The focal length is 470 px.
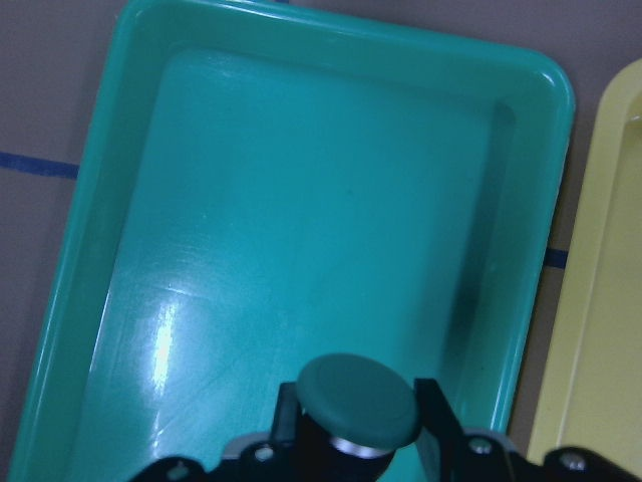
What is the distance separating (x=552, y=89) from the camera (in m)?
0.24

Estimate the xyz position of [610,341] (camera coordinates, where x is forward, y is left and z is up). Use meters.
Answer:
(0.253, -0.156, -0.055)

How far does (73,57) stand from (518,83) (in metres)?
0.26

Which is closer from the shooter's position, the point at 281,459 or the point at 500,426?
the point at 281,459

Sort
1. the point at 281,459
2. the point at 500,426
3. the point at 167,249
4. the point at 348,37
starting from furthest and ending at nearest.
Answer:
the point at 167,249 → the point at 348,37 → the point at 500,426 → the point at 281,459

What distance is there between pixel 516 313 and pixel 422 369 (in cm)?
5.9

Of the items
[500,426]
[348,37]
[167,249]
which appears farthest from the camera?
[167,249]

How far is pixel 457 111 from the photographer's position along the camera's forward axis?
0.870 ft

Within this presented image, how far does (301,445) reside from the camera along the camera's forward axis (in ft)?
0.37

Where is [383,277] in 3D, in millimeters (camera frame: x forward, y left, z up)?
(264, -34, -21)

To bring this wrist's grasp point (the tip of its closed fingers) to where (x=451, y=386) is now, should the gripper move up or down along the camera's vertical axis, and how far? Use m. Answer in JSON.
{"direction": "down", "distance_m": 0.022}

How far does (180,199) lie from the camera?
0.28 metres

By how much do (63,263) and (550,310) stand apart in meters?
0.26

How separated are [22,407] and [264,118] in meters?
0.23

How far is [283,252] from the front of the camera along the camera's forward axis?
0.883 feet

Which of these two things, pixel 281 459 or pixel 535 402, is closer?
pixel 281 459

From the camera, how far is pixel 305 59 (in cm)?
27.1

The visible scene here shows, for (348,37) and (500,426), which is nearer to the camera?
(500,426)

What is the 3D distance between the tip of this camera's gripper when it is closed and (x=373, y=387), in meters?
0.02

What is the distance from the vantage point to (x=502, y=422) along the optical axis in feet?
0.77

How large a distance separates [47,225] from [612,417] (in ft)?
1.12

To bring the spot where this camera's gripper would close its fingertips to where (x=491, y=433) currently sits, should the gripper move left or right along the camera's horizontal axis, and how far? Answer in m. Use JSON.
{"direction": "right", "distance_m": 0.030}

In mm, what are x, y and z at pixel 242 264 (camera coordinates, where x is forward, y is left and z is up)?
(271, 47, -14)

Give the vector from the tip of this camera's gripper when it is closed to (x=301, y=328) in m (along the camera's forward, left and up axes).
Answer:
(0.106, 0.024, 0.008)

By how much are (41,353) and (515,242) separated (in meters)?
0.26

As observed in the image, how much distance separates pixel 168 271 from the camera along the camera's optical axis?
0.27 metres

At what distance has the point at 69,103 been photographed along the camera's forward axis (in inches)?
11.20
